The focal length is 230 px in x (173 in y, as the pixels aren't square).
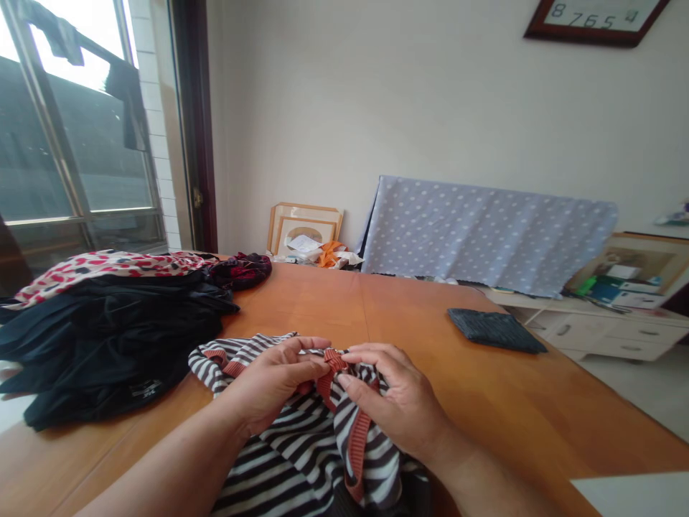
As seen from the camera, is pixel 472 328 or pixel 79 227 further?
pixel 79 227

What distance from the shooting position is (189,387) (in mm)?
304

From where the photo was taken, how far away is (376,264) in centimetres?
145.8

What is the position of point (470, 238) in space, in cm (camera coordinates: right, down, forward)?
(72.8, -15.3, 142.7)

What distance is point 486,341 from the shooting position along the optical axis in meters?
0.533

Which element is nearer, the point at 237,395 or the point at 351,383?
the point at 237,395

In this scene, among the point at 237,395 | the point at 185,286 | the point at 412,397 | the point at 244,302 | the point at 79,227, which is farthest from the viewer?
the point at 79,227

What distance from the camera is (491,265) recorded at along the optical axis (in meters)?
1.513

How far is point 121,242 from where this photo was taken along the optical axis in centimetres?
142.3

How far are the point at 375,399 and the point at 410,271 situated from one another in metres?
1.361

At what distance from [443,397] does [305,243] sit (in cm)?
127.7

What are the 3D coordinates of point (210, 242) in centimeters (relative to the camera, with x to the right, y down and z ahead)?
(-88.5, -13.7, 143.8)

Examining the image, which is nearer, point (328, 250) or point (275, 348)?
point (275, 348)

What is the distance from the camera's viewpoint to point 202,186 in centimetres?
121.9

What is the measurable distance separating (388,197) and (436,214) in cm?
31.3

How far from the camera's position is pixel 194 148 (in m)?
1.120

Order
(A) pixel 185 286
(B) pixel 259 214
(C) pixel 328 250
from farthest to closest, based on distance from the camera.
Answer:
(B) pixel 259 214, (C) pixel 328 250, (A) pixel 185 286

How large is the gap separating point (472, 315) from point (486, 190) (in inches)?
39.91

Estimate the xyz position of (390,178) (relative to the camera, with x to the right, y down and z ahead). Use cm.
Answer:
(23.5, -55.3, 124.8)

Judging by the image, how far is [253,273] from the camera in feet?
2.189

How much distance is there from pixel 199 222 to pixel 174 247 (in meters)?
0.348

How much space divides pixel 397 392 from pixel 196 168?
148.9 centimetres

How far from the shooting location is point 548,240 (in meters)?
1.463
